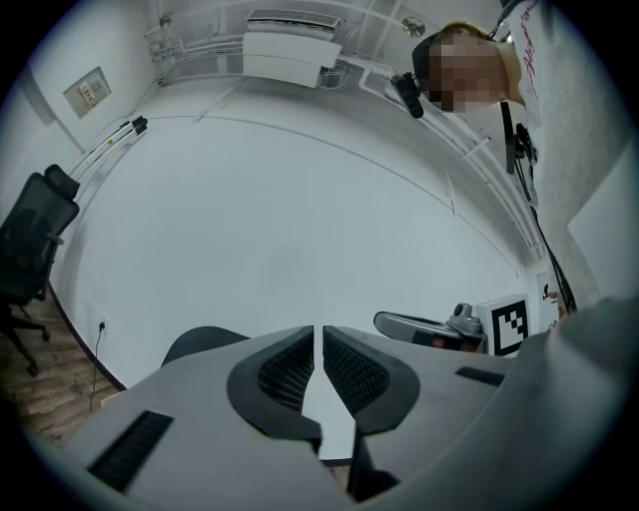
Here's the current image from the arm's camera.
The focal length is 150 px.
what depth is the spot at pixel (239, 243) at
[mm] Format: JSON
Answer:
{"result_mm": 688}
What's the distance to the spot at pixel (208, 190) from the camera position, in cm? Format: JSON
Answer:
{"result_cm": 71.9}
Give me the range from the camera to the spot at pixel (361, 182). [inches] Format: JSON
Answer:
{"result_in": 38.8}
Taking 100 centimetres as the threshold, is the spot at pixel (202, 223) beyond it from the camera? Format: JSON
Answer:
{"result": false}
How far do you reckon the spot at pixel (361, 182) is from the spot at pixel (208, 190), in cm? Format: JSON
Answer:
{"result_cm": 99.1}
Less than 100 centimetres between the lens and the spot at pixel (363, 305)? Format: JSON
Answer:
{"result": true}
